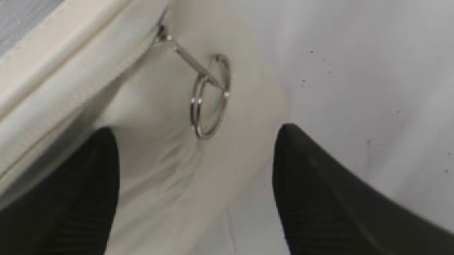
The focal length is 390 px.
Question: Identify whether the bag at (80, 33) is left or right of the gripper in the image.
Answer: left

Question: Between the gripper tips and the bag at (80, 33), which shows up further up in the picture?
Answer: the bag at (80, 33)

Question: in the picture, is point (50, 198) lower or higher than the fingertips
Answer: lower

